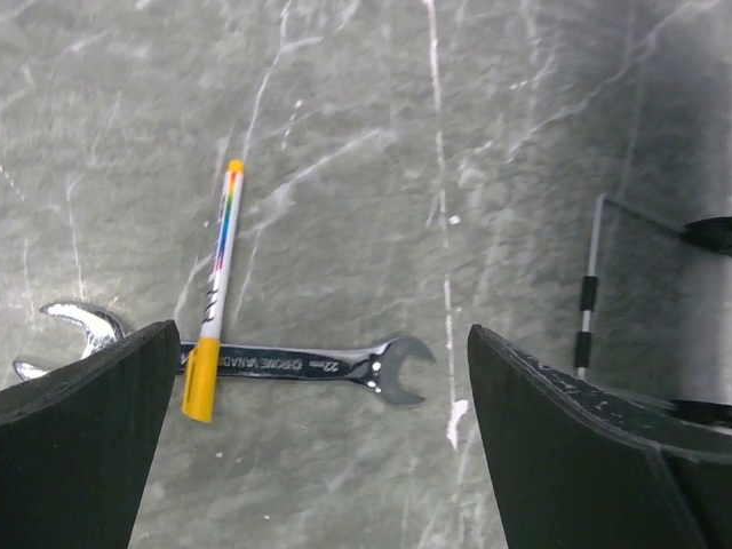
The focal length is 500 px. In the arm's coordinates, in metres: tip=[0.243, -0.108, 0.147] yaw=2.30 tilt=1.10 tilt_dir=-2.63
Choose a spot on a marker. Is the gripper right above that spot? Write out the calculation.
Marker: at (204, 355)
Where the gripper would land: (237, 345)
Offset right in the image ≈ -0.019 m
Offset up in the image ≈ -0.006 m
Image right, in the arm's axes = (cos(yaw), sin(yaw)) = (cos(2.30), sin(2.30)) = (-0.666, 0.746)
Image up, in the arm's axes = (-sin(yaw), cos(yaw)) = (-0.746, -0.666)
Move = offset right × image right + offset up × image up = -0.019 × (-0.666, 0.746) + (-0.006) × (-0.746, -0.666) = (0.017, -0.010) m
New position = tip + move = (0.243, -0.108) + (0.017, -0.010) = (0.260, -0.118) m
Length of the move = √(0.017² + (-0.010)²) = 0.01972 m
Lined up (within 0.02 m)? 0.01972 < 0.02, so yes
